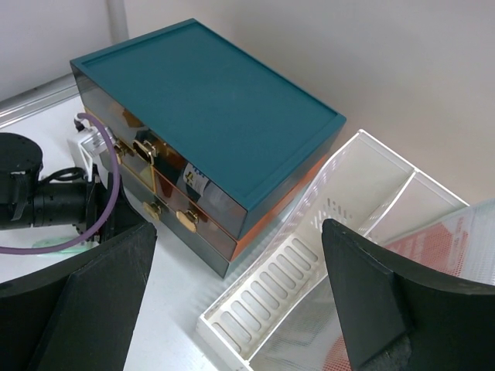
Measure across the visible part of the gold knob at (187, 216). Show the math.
True size ~ 3.2 cm
Edges: (179, 210), (196, 224)
Size in pixels = sqrt((196 - 179)**2 + (224 - 210)**2) = 22 px
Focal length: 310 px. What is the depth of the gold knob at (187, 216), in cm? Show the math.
Depth = focal length * true size / size in pixels = 310 * 3.2 / 22 = 45.1 cm
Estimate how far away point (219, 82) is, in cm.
44.2
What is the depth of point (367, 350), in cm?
9.3
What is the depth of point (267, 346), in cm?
42.6
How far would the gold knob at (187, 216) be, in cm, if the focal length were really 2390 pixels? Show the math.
Depth = focal length * true size / size in pixels = 2390 * 3.2 / 22 = 347.6 cm
